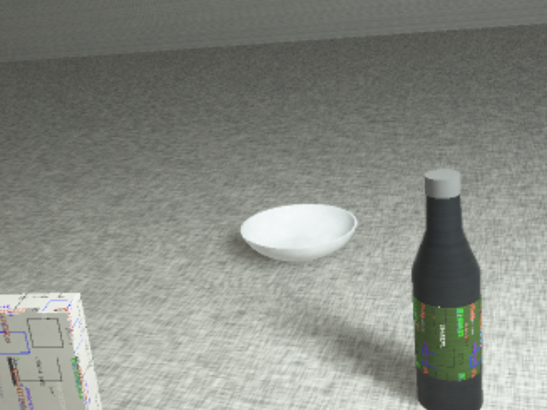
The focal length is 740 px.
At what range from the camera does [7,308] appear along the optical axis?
25.46 inches

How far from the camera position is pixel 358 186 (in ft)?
4.422

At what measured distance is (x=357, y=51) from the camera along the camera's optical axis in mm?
2665

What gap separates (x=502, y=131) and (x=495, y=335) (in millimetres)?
805

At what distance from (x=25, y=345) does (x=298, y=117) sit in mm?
1283

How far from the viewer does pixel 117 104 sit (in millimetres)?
2247

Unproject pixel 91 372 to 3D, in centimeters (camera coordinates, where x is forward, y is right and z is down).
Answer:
(68.7, -17.2, 15.8)

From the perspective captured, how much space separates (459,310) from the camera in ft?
2.276

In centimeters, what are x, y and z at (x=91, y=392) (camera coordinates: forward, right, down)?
(68.4, -17.1, 17.6)

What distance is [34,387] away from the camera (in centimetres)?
66.6

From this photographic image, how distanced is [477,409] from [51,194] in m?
0.995

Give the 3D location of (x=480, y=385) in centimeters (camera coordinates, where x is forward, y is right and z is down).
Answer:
(73.7, 19.1, 16.8)

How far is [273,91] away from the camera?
2182 millimetres

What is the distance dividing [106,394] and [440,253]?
1.266 ft

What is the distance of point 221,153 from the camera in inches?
64.19

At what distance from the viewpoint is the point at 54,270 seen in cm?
111.7
